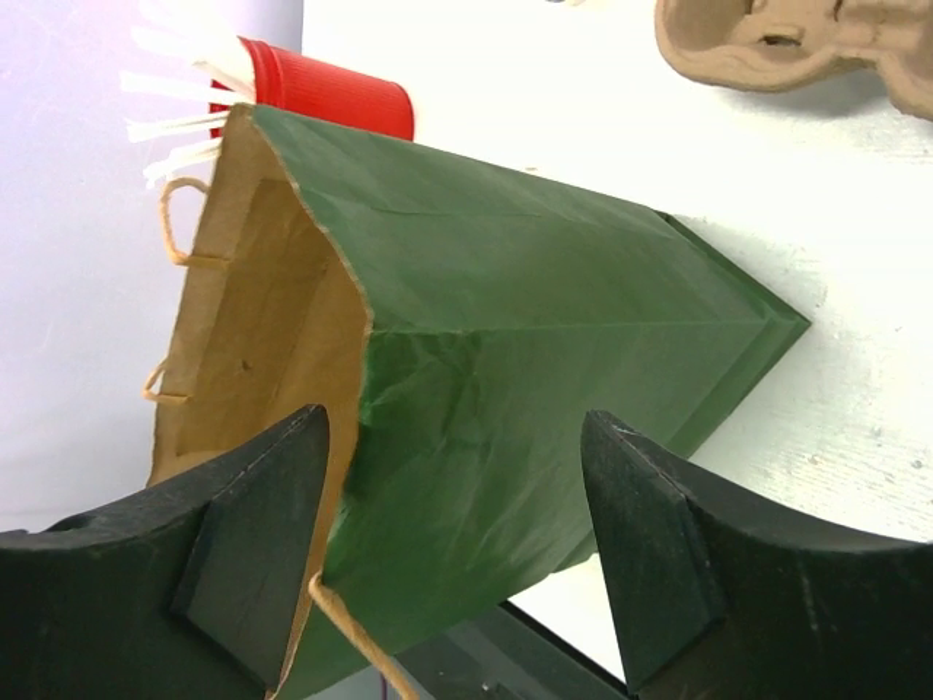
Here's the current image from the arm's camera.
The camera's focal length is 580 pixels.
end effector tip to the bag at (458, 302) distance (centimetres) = 3.1
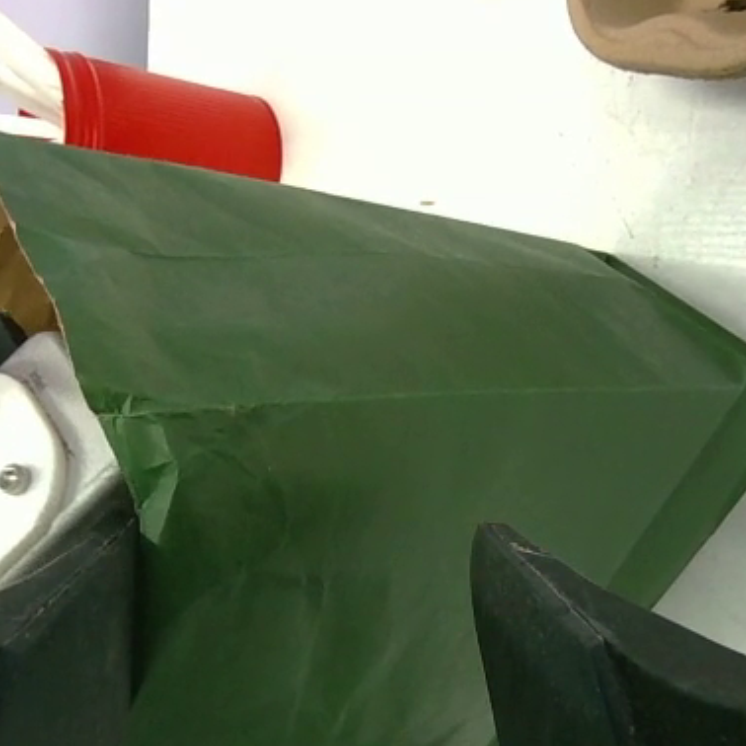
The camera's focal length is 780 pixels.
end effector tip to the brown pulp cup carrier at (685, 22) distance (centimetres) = 22.8
